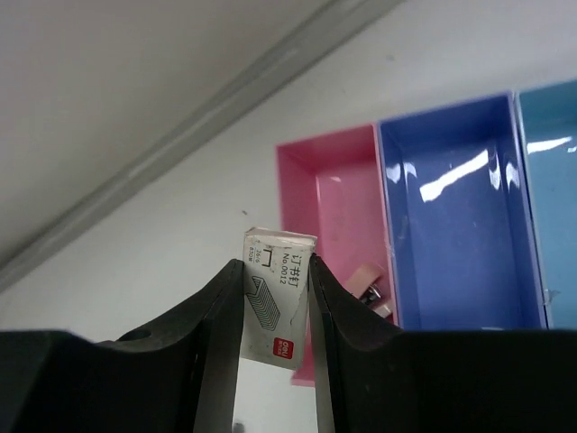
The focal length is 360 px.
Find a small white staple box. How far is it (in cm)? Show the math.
Pixel: (275, 256)
Edges: (266, 362), (281, 232)
Size in pixels = √((281 - 266)² + (362 - 232)²) = 131 px
True size ≈ 4.9 cm
Depth = focal length · true size / size in pixels = 360 · 4.9 / 131 = 13.5 cm
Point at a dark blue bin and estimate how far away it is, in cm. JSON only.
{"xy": [462, 230], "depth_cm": 25.9}
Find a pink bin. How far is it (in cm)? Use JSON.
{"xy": [329, 173], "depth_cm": 30.5}
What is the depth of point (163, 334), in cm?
7.3
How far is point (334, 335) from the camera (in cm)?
7.3
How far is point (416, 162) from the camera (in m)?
0.275
